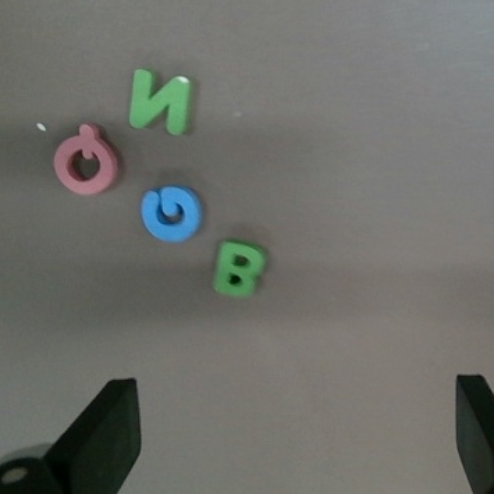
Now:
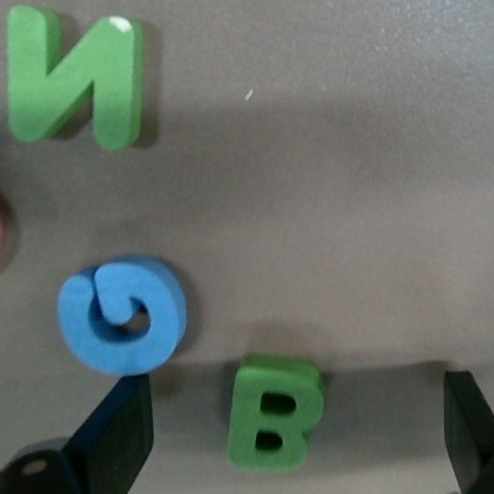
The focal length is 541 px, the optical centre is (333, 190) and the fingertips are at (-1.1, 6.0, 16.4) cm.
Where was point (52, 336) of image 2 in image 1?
[137, 219]
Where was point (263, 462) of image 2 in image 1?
[231, 289]
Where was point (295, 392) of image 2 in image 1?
[249, 256]
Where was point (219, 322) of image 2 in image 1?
[216, 220]
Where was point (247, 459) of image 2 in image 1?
[223, 287]
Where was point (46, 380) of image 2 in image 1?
[130, 242]
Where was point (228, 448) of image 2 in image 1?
[215, 280]
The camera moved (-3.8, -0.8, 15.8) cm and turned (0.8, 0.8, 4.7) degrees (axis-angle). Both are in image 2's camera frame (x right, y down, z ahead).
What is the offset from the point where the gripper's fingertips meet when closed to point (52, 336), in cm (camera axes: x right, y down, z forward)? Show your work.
Match in image 1: (137, 219)
Lens distortion: small
With the camera's turn undone = (137, 219) rotated by (-0.8, -0.8, -4.7) degrees = (132, 243)
Shift in y = 243 - 336 = -93 px
Pixels from centre = 243 - 190 = 53 px
Depth = (focal length * move down - pixels from centre * move ahead) / shift = (541 * (-0.8) - 53 * 15.8) / (-93) = (-432.8 - 837.4) / (-93) = -1270.2 / (-93) = 13.7 cm
Right of the camera = (x - centre x) * depth / focal length = (52 - 333) * 13.7 / 541 = -7.1 cm
Down from the camera = (y - centre y) * depth / focal length = (336 - 190) * 13.7 / 541 = 3.7 cm
Offset = (right, down, depth) - fingertips = (-7.1, 3.7, 13.7) - (-1.1, 6.0, 16.4) = (-6.0, -2.3, -2.7) cm
Between the fingers? no
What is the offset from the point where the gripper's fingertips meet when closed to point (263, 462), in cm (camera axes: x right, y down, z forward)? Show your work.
Match in image 1: (231, 289)
Lens distortion: small
With the camera's turn undone = (231, 289) rotated by (-0.8, -0.8, -4.7) degrees = (232, 305)
Shift in y = 305 - 462 = -157 px
Pixels from centre = 305 - 190 = 115 px
Depth = (focal length * move down - pixels from centre * move ahead) / shift = (541 * (-0.8) - 115 * 15.8) / (-157) = (-432.8 - 1817) / (-157) = -2249.8 / (-157) = 14.3 cm
Right of the camera = (x - centre x) * depth / focal length = (263 - 333) * 14.3 / 541 = -1.9 cm
Down from the camera = (y - centre y) * depth / focal length = (462 - 190) * 14.3 / 541 = 7.2 cm
Offset = (right, down, depth) - fingertips = (-1.9, 7.2, 14.3) - (-1.1, 6.0, 16.4) = (-0.8, 1.2, -2.1) cm
Between the fingers? maybe
